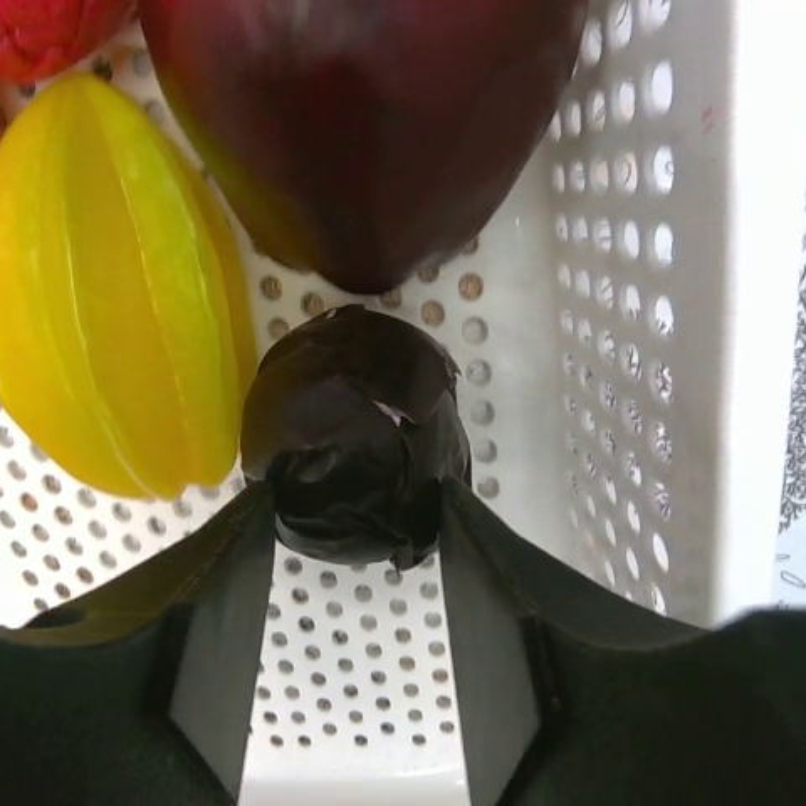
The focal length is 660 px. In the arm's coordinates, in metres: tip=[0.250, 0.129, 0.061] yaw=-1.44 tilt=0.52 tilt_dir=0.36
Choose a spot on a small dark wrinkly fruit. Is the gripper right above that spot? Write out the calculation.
Small dark wrinkly fruit: at (353, 429)
Going straight down, the gripper lands at: (357, 495)
Offset right in the picture ≈ 0.001 m
Offset up in the picture ≈ 0.020 m
Picture right, in the arm's axes = (cos(yaw), sin(yaw)) = (cos(-1.44), sin(-1.44)) = (0.130, -0.991)
Picture up, in the arm's axes = (-sin(yaw), cos(yaw)) = (0.991, 0.130)
Move = offset right × picture right + offset up × picture up = 0.001 × (0.130, -0.991) + 0.020 × (0.991, 0.130) = (0.020, 0.002) m
New position = tip + move = (0.250, 0.129) + (0.020, 0.002) = (0.270, 0.131) m
Distance to move = √(0.020² + 0.002²) = 0.02010 m
Lined up (within 0.02 m)? 0.02010 ≥ 0.02, so no
